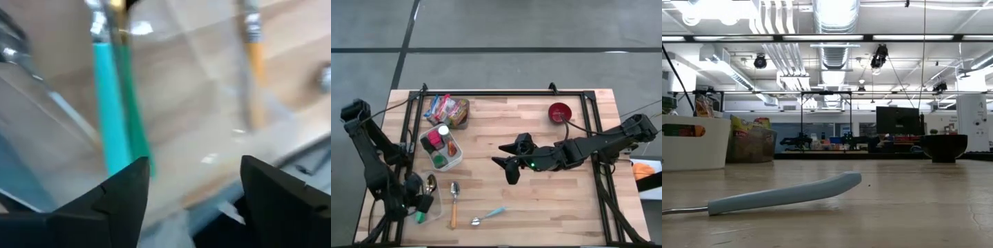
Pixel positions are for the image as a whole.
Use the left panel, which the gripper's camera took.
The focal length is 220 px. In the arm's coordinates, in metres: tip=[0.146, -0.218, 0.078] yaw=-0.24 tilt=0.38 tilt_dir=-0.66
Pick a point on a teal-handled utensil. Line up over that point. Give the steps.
Teal-handled utensil: at (111, 109)
Spot straight below the gripper: (149, 97)
Error right in the picture ~ -0.033 m
Error up in the picture ~ 0.004 m
Picture right, in the arm's axes = (cos(yaw), sin(yaw)) = (cos(-0.24), sin(-0.24)) = (0.971, -0.238)
Picture up, in the arm's axes = (-sin(yaw), cos(yaw)) = (0.238, 0.971)
Move = error right * picture right + error up * picture up = -0.033 * (0.971, -0.238) + 0.004 * (0.238, 0.971) = (-0.031, 0.012) m
New position = tip + move = (0.146, -0.218) + (-0.031, 0.012) = (0.115, -0.206) m
Distance to move = sqrt((-0.031)**2 + 0.012**2) = 0.033 m
Lined up already (within 0.02 m)? 0.033 >= 0.02, so no
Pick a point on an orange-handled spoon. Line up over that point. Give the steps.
Orange-handled spoon: at (255, 60)
Spot straight below the gripper: (149, 97)
Error right in the picture ~ 0.099 m
Error up in the picture ~ 0.024 m
Picture right, in the arm's axes = (cos(yaw), sin(yaw)) = (cos(-0.24), sin(-0.24)) = (0.971, -0.238)
Picture up, in the arm's axes = (-sin(yaw), cos(yaw)) = (0.238, 0.971)
Move = error right * picture right + error up * picture up = 0.099 * (0.971, -0.238) + 0.024 * (0.238, 0.971) = (0.102, 0.000) m
New position = tip + move = (0.146, -0.218) + (0.102, 0.000) = (0.248, -0.218) m
Distance to move = sqrt(0.102**2 + 0.000**2) = 0.102 m
Lined up already (within 0.02 m)? 0.102 >= 0.02, so no
